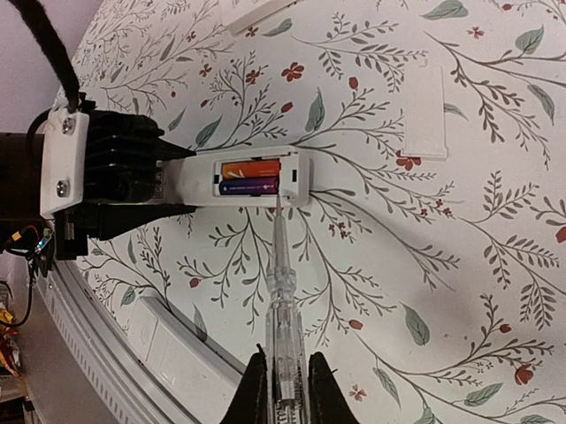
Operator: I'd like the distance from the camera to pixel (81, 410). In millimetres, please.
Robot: About 303 millimetres.
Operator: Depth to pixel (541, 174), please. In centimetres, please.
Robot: About 12.3 centimetres.
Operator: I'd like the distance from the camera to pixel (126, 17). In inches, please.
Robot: About 14.4 inches.
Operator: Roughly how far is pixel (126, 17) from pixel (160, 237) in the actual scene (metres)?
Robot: About 0.380 metres.
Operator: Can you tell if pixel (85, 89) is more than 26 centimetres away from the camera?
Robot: Yes.
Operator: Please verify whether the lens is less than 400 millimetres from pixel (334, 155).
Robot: Yes.
